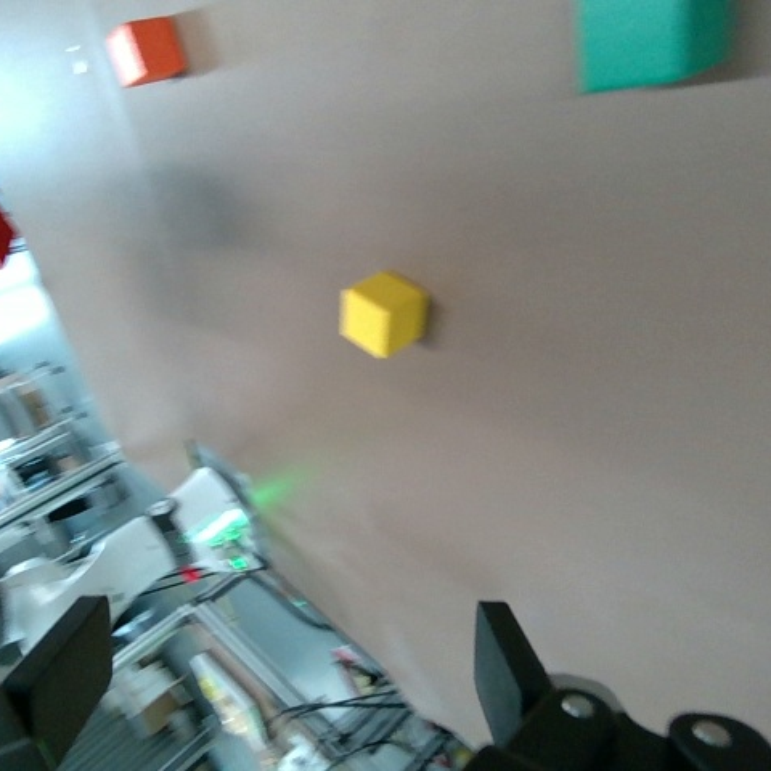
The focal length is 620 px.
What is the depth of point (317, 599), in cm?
104.9
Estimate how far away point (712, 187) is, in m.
0.330
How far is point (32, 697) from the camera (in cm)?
11.3
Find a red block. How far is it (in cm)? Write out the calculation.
Position in the image: (146, 52)
Endpoints: (112, 59), (179, 42)
Span in the image = sqrt((179 - 112)^2 + (59 - 42)^2) = 69 px
Physical span: about 7.3 cm
Distance from the camera = focal length * physical span / span in the image = 620 * 7.3 / 69 = 65.6 cm
